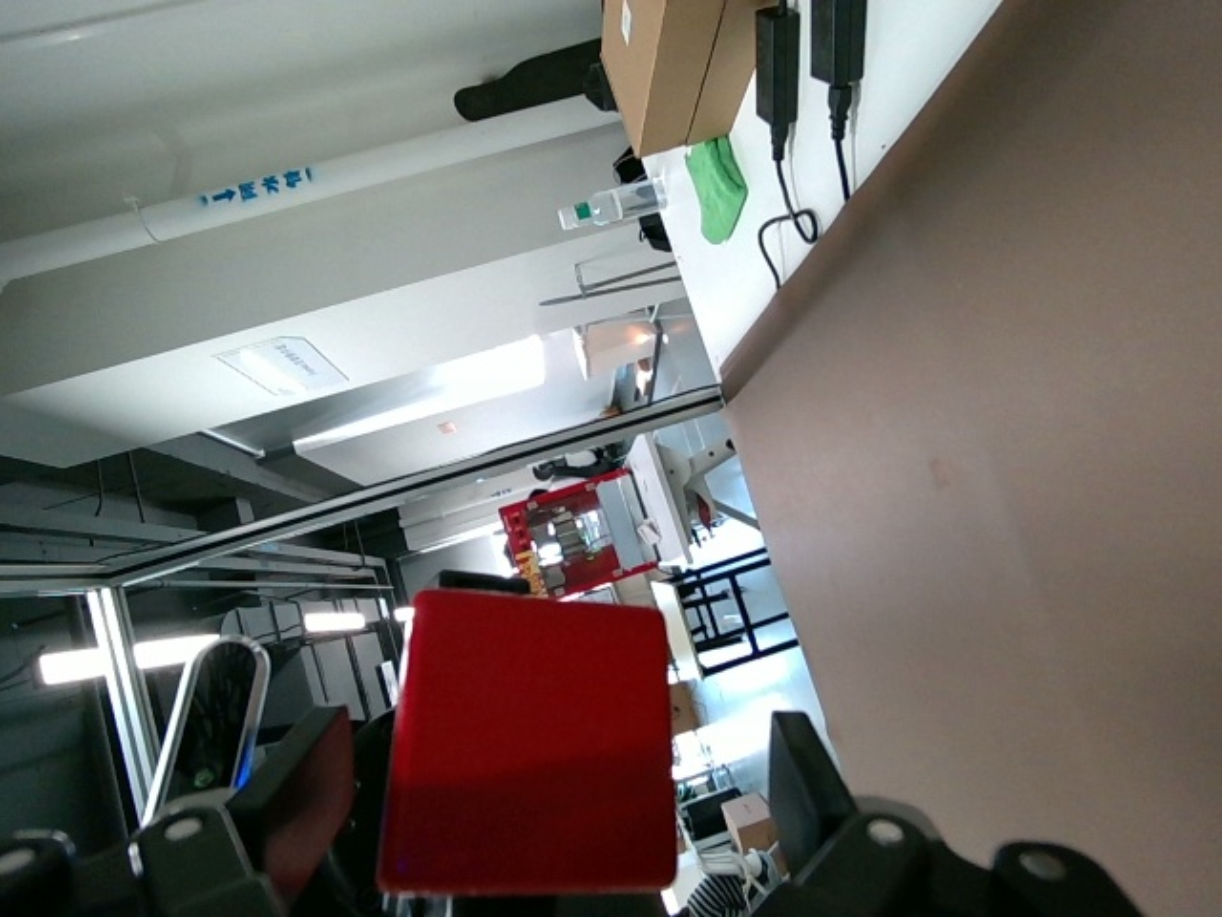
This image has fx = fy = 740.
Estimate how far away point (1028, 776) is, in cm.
71.4
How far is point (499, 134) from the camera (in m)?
2.592
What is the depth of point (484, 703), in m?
0.143
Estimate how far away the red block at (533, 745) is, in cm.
14.2
